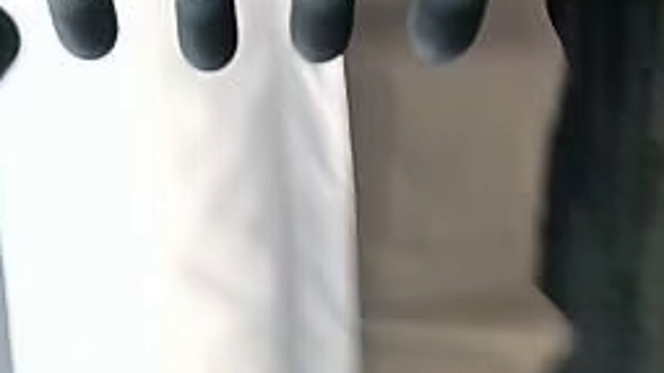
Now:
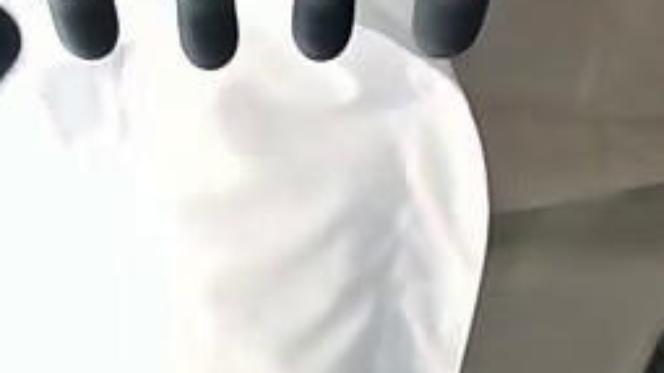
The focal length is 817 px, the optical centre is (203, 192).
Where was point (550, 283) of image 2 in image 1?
[425, 51]
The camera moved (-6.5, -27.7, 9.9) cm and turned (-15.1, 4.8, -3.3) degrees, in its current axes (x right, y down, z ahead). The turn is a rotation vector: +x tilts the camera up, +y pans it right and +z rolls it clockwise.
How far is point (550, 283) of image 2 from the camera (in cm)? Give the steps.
Same point in image 1: (425, 51)
Lens distortion: small
Without the rotation = (425, 51) rotated by (15.1, -4.8, 3.3) degrees = (382, -169)
Shift in y = -169 - 283 = -452 px
Pixels from centre = -169 - 192 = -361 px
Depth = (focal length · move down - pixels from centre · move ahead) / shift = (817 · (-27.7) - (-361) · 9.9) / (-452) = (-22630.9 - (-3573.9)) / (-452) = -19057 / (-452) = 42.2 cm
